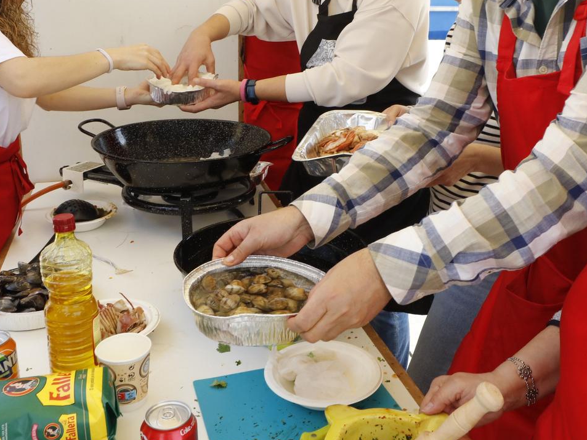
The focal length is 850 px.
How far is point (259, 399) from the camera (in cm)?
118.1
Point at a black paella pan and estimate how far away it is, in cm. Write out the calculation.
Pixel: (180, 152)
Edges: (93, 150), (291, 137)
Apparent span = sqrt((291 - 93)^2 + (150 - 137)^2) = 198 px
Physical span ≈ 44.7 cm
Distance from the camera = focal length * physical span / apparent span = 850 * 44.7 / 198 = 191.9 cm
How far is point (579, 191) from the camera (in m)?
1.187
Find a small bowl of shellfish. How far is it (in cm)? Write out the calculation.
Pixel: (249, 299)
Edges: (187, 306), (323, 277)
Apparent span = sqrt((323 - 187)^2 + (306 - 277)^2) = 139 px
Physical span ≈ 20.9 cm
Distance from the camera = focal length * physical span / apparent span = 850 * 20.9 / 139 = 127.8 cm
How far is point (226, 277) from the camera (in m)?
1.339
